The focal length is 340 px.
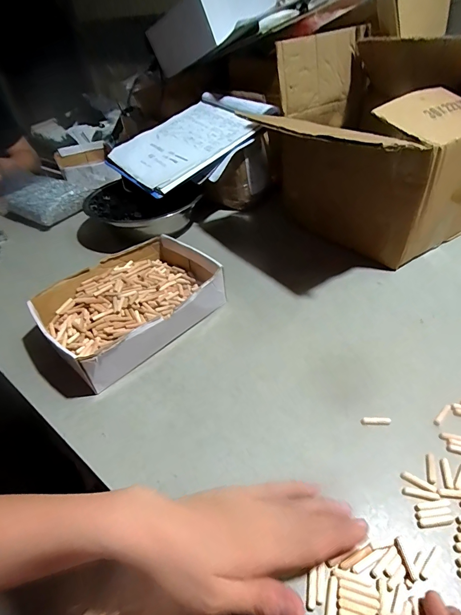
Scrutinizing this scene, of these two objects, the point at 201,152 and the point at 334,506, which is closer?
the point at 334,506

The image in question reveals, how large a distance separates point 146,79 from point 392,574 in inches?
44.49

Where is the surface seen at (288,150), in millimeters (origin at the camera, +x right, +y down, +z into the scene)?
(119, -325, 704)

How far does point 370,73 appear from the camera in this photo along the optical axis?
67.2 centimetres

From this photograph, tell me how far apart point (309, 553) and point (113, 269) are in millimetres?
468

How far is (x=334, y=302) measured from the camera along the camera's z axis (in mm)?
528

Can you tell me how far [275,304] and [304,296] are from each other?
0.051 m

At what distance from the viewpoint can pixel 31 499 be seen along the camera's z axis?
0.309 m

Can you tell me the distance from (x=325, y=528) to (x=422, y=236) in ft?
1.561

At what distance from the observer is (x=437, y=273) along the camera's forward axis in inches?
22.19

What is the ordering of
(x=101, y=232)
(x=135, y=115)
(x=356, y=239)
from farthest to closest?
(x=135, y=115)
(x=101, y=232)
(x=356, y=239)

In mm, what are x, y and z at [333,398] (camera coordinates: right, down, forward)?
(121, 107, 399)

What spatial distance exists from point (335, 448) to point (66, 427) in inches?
12.00

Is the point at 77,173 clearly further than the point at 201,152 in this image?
Yes

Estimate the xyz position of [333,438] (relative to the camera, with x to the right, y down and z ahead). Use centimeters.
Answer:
(11.0, 13.9, 36.0)

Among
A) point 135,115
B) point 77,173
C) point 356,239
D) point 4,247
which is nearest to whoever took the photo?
point 356,239

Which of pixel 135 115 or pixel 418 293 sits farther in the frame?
pixel 135 115

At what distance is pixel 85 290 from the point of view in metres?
0.529

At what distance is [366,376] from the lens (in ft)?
1.369

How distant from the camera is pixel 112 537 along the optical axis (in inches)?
10.43

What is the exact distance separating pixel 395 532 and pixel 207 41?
3.546 ft

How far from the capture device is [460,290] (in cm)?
52.6

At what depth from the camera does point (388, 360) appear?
1.424ft
